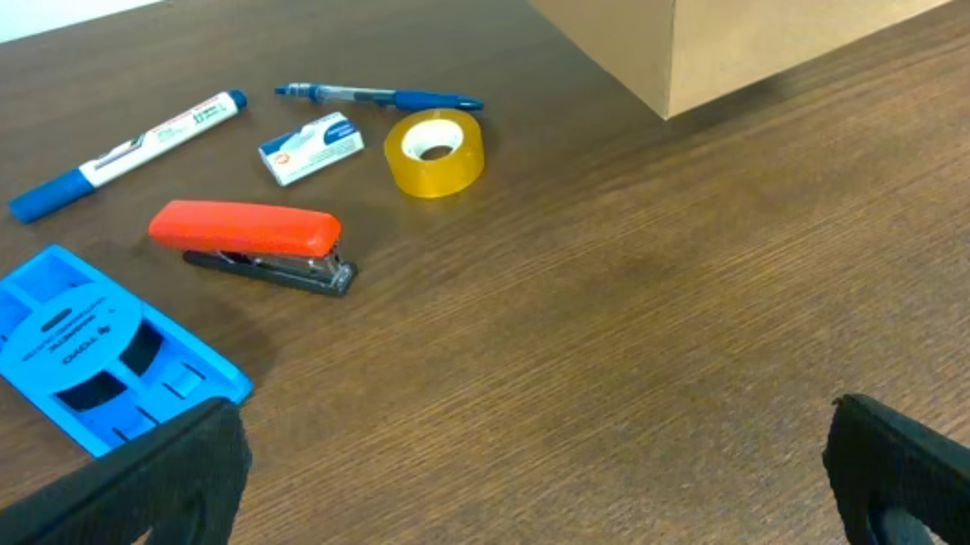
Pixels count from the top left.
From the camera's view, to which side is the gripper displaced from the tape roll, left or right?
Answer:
right
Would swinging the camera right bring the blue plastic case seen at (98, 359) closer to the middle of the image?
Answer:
no
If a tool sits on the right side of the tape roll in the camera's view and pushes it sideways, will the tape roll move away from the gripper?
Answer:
yes
